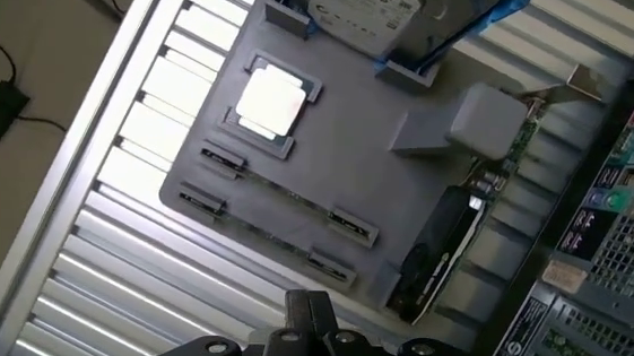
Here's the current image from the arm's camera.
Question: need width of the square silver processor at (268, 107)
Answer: 1.7 inches.

